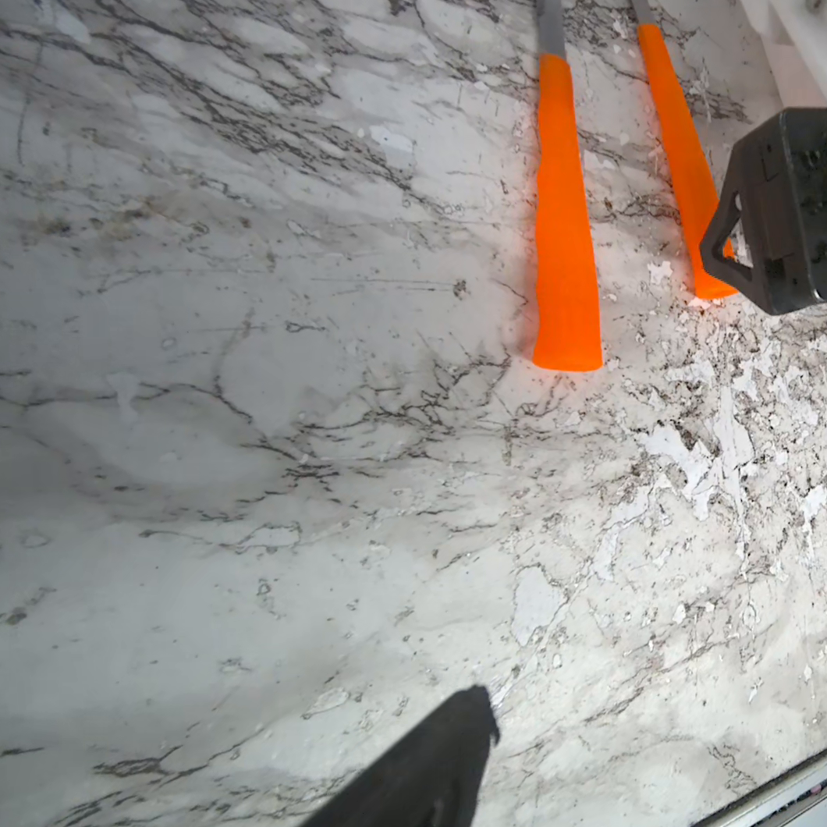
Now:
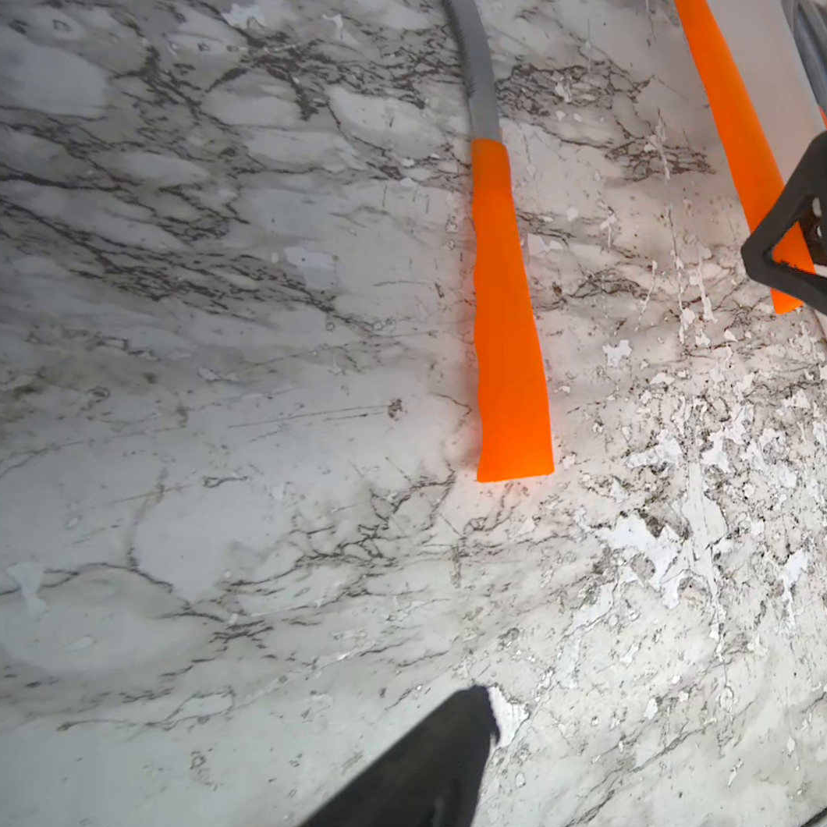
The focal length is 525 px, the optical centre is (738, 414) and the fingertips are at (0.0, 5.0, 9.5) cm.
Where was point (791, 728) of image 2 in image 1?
[808, 656]
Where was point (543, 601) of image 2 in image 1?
[585, 493]
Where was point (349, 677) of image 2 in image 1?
[405, 533]
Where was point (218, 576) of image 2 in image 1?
[293, 416]
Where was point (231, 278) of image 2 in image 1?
[321, 145]
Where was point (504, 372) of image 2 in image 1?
[560, 269]
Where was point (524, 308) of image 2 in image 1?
[581, 213]
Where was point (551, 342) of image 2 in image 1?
[601, 252]
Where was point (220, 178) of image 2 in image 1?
[317, 53]
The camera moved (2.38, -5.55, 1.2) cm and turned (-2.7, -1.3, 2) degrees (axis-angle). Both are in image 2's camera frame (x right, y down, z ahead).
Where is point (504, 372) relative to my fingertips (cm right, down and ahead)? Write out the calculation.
In image 1: (560, 269)
Lens distortion: small
With the camera's turn undone = (560, 269) rotated by (2.7, 1.3, -2) degrees = (565, 249)
Shift in y = 249 - 372 = -123 px
Pixels from centre = 249 - 414 = -165 px
Depth = (focal length × move down - pixels from centre × move ahead) / shift = (525 × (-5.55) - (-165) × 1.2) / (-123) = (-2913.75 - (-198)) / (-123) = -2715.75 / (-123) = 22.1 cm
Right of the camera ≈ -9.8 cm
Down from the camera ≈ -1.6 cm
From the fingertips = (right, down, depth) - fingertips = (-9.8, -1.6, 22.1) - (0.0, 5.0, 9.5) = (-9.8, -6.6, 12.6) cm
If I closed now, would that point be between the fingertips? no
